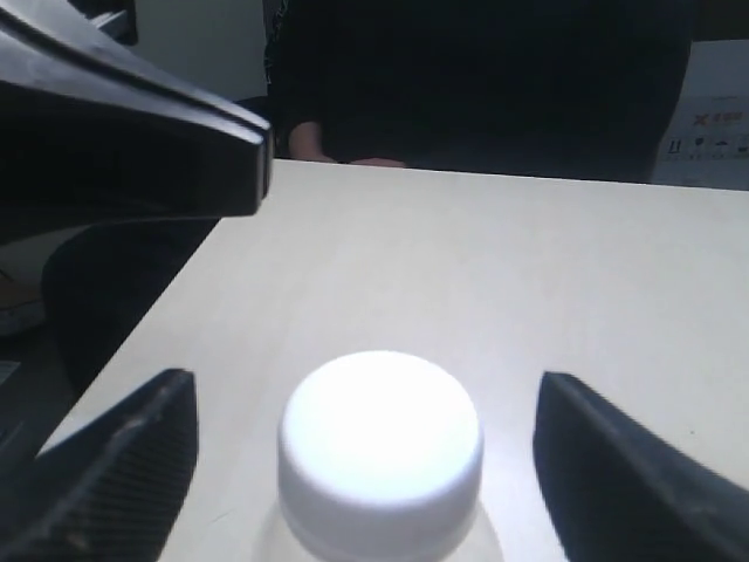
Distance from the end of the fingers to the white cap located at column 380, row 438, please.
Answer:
Approximately 0.016 metres.
